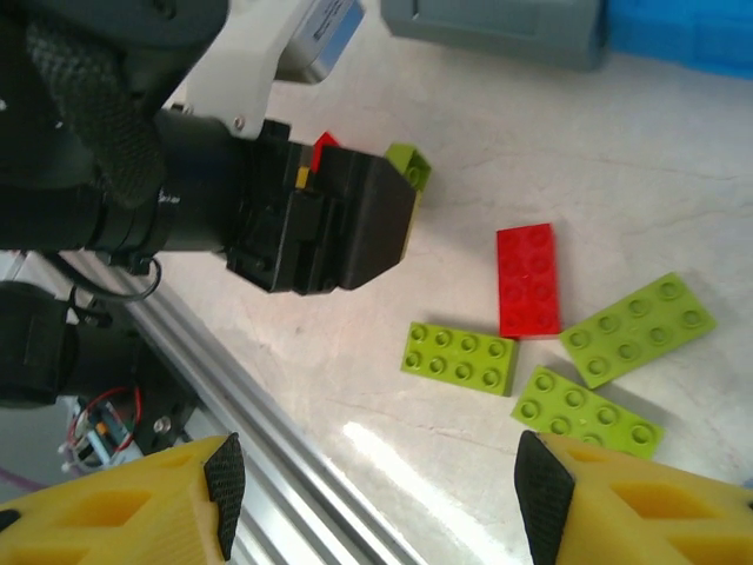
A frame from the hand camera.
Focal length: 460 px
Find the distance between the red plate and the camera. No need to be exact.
259 mm
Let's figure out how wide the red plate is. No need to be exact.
32 mm
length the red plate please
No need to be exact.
64 mm
